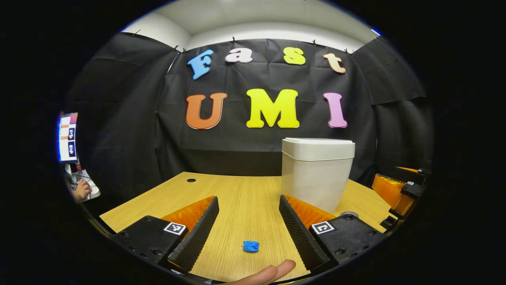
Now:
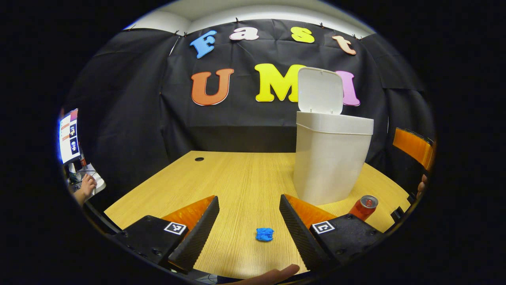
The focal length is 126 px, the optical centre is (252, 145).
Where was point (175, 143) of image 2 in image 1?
[168, 163]
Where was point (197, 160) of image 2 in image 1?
[189, 181]
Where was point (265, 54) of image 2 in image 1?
[257, 78]
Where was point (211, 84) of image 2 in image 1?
[205, 108]
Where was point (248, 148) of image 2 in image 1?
[238, 171]
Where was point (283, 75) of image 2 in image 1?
[273, 100]
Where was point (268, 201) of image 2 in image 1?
[255, 219]
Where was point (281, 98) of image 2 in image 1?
[271, 124]
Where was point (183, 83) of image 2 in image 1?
[178, 104]
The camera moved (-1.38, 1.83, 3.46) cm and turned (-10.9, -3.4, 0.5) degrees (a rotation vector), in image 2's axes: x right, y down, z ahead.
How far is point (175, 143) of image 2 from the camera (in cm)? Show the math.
In image 1: (168, 163)
Lens distortion: too large to triangulate
Estimated depth ≈ 79.5 cm
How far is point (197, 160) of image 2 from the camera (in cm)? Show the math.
In image 1: (189, 181)
Lens distortion: too large to triangulate
Estimated depth ≈ 63.1 cm
